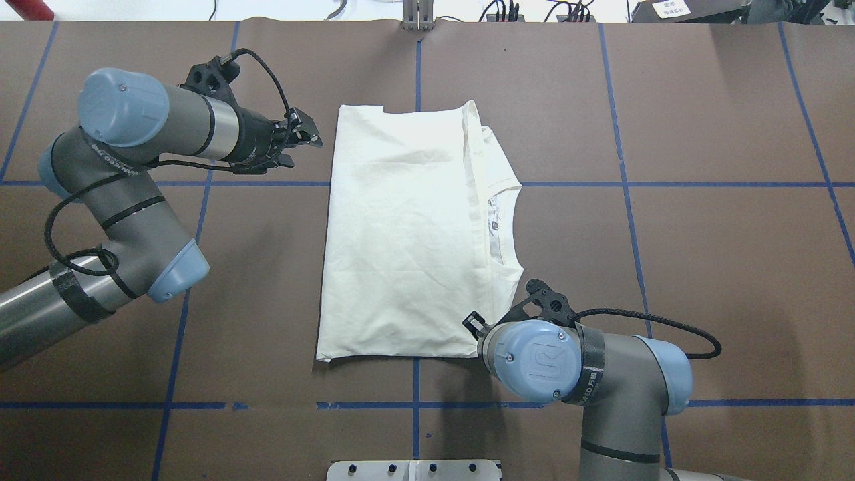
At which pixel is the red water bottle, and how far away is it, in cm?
(29, 10), 112.3 cm
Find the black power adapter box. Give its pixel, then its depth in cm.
(645, 11), 112.2 cm
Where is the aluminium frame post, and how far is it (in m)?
(417, 15), 0.992 m
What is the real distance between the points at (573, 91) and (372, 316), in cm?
62.5
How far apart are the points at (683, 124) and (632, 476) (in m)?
0.756
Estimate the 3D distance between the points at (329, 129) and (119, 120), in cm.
50.7
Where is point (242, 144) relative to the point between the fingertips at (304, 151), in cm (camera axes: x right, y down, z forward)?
-3.7, 2.1, -16.3
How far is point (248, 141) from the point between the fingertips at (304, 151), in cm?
17.0
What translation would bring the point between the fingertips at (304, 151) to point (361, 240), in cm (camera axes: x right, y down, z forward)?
8.0, 14.4, 8.0
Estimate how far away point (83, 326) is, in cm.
52.9
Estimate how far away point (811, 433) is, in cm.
75.5
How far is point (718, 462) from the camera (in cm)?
73.4
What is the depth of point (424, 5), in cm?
96.9
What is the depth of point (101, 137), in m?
0.465
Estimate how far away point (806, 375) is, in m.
0.788
